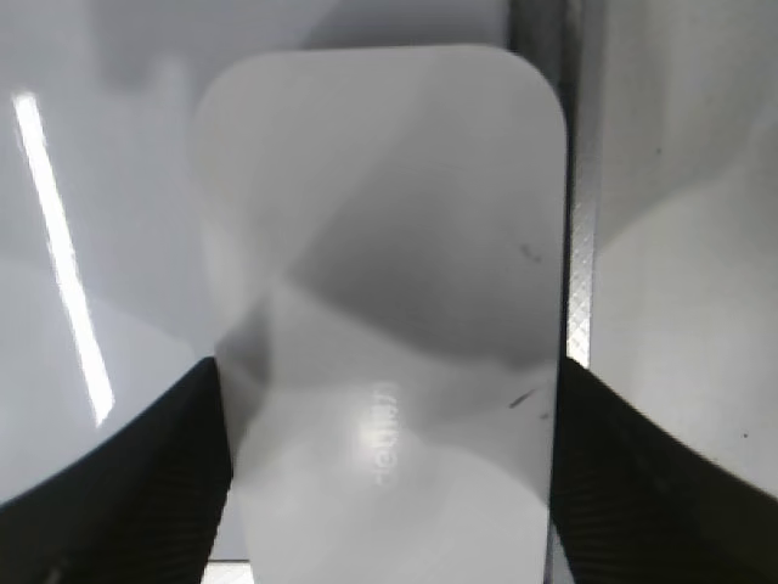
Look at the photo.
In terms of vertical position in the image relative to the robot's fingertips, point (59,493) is further down.
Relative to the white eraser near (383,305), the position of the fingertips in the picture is lower.
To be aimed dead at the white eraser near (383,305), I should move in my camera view up.
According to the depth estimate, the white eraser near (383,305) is 10 cm from the camera.
